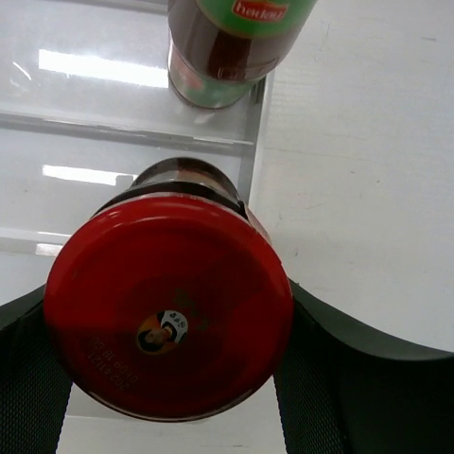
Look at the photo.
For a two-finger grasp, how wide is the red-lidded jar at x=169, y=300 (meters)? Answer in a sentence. A grasp on the red-lidded jar at x=169, y=300 requires a jaw opening of about 0.064 meters.
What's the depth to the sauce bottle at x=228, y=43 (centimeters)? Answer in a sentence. The estimated depth of the sauce bottle at x=228, y=43 from the camera is 12.3 centimeters.
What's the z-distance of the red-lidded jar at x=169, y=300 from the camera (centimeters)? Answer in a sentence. From the lens, the red-lidded jar at x=169, y=300 is about 9.5 centimeters away.
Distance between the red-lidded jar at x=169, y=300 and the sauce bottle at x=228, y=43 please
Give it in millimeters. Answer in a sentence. The Euclidean distance from the red-lidded jar at x=169, y=300 to the sauce bottle at x=228, y=43 measures 88 millimeters.
